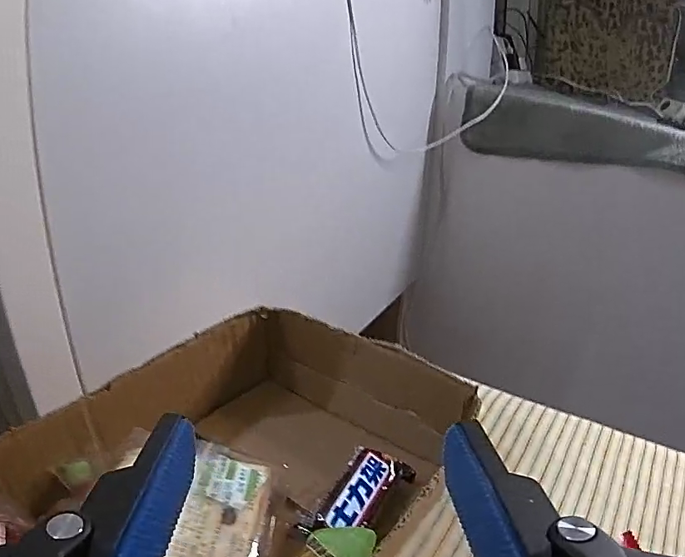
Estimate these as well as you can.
1. Does pixel (83, 111) or pixel (11, 529) sit farther from the camera?
pixel (83, 111)
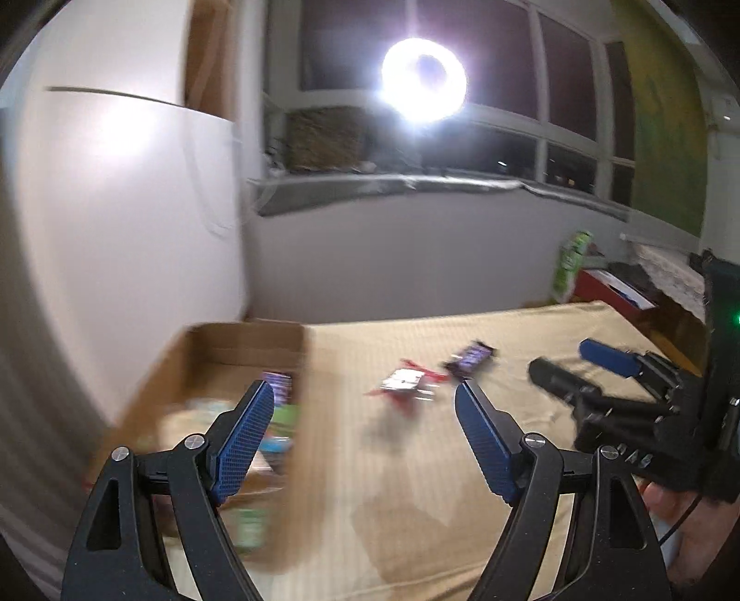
2. Does pixel (274, 374) or pixel (431, 461) sit farther from the camera?
pixel (274, 374)
